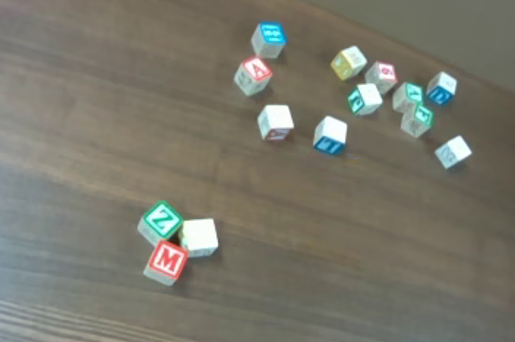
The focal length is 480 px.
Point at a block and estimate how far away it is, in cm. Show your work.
Location: (170, 256)
Endpoints: (157, 280), (174, 246)
Apparent span = √((174 - 157)² + (280 - 246)²) = 38 px
Real span ≈ 3.5 cm
Depth = focal length × real span / apparent span = 480 × 3.5 / 38 = 44.2 cm
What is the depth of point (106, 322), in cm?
42.8
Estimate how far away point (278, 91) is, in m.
0.598
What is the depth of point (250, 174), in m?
0.540
